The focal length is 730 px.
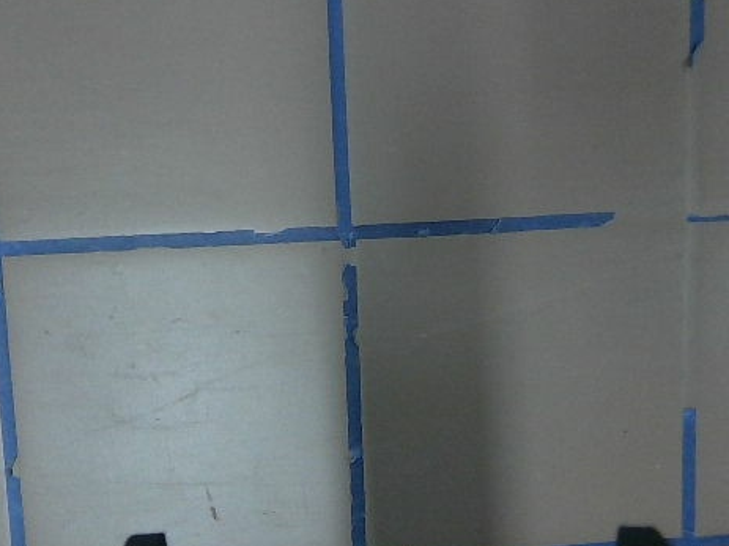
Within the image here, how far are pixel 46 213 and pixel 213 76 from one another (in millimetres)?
145

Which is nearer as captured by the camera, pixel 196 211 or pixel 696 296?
pixel 196 211

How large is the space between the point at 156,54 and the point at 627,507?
1.502 feet

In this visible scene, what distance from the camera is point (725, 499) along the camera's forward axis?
21.37 inches

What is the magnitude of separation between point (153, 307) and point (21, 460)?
5.62 inches

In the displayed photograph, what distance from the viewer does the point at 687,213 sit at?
0.519 metres

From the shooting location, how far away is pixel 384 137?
496 millimetres

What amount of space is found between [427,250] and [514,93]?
0.396ft

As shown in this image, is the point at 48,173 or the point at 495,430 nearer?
the point at 48,173

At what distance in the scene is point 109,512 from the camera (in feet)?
1.658

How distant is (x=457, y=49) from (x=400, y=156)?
0.080m

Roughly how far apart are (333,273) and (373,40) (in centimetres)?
15.8

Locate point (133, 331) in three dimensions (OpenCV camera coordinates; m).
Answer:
(-0.159, 0.040, 0.494)

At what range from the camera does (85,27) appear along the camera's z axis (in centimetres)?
47.2

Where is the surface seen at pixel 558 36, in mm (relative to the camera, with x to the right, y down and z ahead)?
(129, -158, 499)

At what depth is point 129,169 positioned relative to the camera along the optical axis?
1.586 feet

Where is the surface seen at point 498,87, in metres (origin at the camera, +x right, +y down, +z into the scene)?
(0.090, -0.125, 0.499)

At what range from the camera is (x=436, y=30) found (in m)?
0.491

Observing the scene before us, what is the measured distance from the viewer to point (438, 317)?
20.12 inches

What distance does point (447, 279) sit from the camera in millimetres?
509

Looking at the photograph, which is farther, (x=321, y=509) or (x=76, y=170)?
(x=321, y=509)
